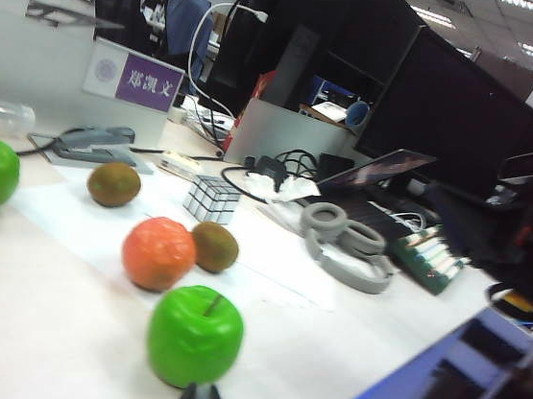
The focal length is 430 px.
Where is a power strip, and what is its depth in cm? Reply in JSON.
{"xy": [173, 162], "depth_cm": 80.5}
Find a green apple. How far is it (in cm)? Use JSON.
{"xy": [194, 336], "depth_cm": 33.4}
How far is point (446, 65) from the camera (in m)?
1.166
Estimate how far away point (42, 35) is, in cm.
62.8
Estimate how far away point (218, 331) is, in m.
0.344
